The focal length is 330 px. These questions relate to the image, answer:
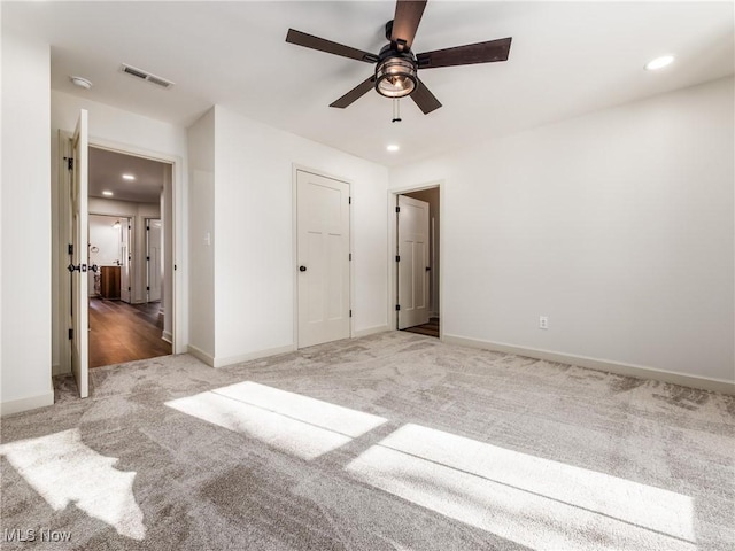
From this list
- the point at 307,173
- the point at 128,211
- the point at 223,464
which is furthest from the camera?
the point at 128,211

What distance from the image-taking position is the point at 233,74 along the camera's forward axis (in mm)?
2582

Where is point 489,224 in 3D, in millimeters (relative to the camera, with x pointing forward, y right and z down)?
(3916, 1469, -614)

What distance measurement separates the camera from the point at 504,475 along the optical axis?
5.13 feet

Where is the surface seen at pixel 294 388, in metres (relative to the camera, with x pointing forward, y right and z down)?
(2.64, -0.59, 0.92)

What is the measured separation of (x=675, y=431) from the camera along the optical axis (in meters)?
2.00

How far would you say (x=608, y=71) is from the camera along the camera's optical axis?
250 cm

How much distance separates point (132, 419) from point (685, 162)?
15.1ft

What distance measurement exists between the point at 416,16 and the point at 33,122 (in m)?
2.59

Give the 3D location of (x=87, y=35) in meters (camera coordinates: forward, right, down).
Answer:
(2.16, -1.85, -1.59)

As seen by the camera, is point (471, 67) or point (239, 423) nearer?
point (239, 423)

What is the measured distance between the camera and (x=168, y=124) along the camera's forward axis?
3518mm

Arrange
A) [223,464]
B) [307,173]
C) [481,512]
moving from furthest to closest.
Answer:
[307,173], [223,464], [481,512]

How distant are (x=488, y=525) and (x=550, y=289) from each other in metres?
2.78

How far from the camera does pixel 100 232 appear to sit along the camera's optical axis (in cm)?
1005

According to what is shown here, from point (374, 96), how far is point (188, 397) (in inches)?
114

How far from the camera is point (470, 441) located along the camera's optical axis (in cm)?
186

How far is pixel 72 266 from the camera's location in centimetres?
252

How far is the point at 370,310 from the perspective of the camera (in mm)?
4797

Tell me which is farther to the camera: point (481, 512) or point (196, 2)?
point (196, 2)

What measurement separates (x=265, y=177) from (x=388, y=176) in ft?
6.98

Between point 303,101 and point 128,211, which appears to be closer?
point 303,101

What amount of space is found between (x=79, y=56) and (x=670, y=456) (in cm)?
454
